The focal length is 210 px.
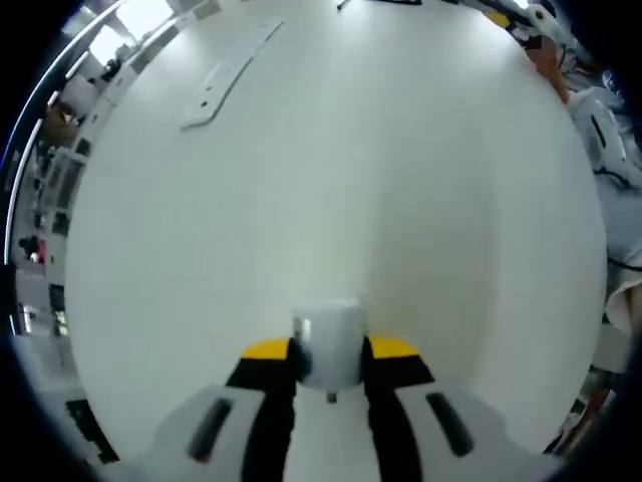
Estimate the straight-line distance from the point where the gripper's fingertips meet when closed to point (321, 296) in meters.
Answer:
0.017

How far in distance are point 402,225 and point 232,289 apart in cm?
13.1

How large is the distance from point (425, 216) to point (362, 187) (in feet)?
0.161

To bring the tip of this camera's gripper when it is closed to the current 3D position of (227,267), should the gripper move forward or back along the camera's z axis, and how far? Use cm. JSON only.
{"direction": "forward", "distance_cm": 2.4}

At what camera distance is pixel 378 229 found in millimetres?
138

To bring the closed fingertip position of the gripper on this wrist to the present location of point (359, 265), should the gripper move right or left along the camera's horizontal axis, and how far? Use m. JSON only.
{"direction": "right", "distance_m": 0.024}

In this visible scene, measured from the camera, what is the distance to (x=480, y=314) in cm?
11.6

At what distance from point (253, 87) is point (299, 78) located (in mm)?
55

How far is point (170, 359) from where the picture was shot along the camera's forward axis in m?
0.143

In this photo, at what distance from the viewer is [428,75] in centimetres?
15.7

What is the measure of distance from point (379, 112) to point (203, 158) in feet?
0.563

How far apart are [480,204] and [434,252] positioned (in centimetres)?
5.8

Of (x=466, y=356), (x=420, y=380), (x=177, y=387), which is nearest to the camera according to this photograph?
(x=420, y=380)

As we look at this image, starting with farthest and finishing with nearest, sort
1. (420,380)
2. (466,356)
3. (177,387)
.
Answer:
(177,387) → (466,356) → (420,380)

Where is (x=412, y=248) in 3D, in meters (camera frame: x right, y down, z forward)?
(0.058, 0.006, 0.132)

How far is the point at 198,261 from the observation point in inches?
6.06

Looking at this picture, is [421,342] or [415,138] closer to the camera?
[421,342]

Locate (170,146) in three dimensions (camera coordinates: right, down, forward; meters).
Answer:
(-0.193, -0.116, 0.190)

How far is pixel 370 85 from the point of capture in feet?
0.532

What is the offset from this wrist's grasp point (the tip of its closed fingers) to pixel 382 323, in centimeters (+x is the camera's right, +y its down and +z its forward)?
(4.0, 0.4, 0.2)

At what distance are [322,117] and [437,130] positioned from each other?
0.329 ft

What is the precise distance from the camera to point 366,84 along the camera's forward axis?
0.163m

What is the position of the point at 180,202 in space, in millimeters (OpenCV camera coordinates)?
(-142, -37, 169)

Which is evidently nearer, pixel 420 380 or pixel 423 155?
pixel 420 380

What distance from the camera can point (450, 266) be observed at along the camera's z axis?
0.413ft

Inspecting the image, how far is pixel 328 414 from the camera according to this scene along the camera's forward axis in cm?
11.8

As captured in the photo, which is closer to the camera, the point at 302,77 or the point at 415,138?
the point at 415,138
